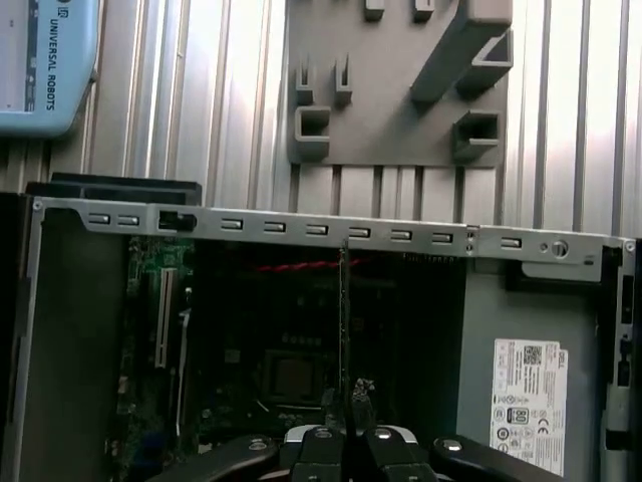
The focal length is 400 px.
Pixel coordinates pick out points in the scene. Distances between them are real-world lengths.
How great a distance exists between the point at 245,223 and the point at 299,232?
0.03 meters

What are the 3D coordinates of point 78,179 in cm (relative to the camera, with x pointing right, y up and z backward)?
(-14.7, 4.1, -24.0)

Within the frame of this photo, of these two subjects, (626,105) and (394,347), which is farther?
(626,105)

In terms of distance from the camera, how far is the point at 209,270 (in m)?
0.33

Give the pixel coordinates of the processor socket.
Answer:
[291,377]

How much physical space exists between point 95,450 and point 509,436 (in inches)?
12.33

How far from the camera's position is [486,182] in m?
0.38

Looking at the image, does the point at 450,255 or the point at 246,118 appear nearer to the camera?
the point at 450,255

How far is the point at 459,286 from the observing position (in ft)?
0.76

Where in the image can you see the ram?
(344, 310)

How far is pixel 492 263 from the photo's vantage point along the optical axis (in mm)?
222

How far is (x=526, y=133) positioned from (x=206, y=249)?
1.055 feet

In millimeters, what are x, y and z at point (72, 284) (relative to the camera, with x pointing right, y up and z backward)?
(-173, -27, -277)

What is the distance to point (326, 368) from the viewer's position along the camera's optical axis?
35.5 centimetres

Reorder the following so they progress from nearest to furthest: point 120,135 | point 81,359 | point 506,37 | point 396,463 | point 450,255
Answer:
point 396,463
point 450,255
point 81,359
point 506,37
point 120,135

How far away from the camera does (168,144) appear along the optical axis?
377mm

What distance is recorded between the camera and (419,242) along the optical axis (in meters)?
0.21

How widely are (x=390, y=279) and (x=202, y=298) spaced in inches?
6.53

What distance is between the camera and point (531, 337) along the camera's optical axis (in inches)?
8.75
